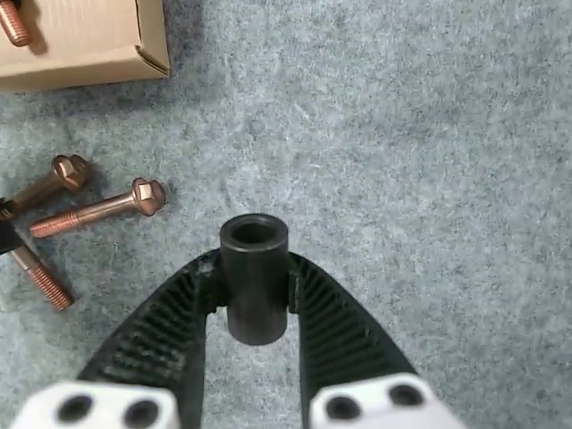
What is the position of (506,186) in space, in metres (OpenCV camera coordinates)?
(0.114, -0.011, 0.207)

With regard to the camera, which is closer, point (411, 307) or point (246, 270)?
point (246, 270)

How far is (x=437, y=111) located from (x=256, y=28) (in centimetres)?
9.8

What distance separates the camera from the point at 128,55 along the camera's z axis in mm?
167

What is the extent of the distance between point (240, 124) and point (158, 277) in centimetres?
9.3

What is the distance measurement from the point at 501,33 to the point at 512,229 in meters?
0.097

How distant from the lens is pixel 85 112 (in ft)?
0.687

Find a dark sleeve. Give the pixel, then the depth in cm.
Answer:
(254, 268), 11.6 cm

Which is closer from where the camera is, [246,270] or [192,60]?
[246,270]

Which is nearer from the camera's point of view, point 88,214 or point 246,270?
point 246,270

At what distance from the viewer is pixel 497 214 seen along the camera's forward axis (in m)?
0.210

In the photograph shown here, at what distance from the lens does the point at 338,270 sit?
21.6cm

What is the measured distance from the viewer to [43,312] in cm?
22.7

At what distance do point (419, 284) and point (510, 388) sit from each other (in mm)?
79

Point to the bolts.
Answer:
(100, 206)

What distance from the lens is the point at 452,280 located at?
0.215 metres

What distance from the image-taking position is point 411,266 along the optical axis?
215 mm

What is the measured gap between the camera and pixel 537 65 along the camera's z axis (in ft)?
0.647

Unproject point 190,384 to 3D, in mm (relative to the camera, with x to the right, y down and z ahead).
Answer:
(-19, 37, 86)
